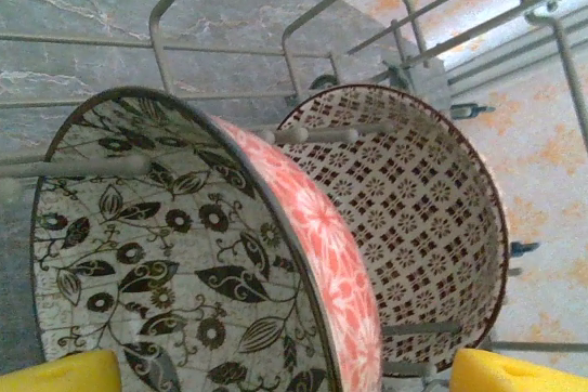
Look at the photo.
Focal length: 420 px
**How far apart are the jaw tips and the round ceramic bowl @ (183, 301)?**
about 7 cm

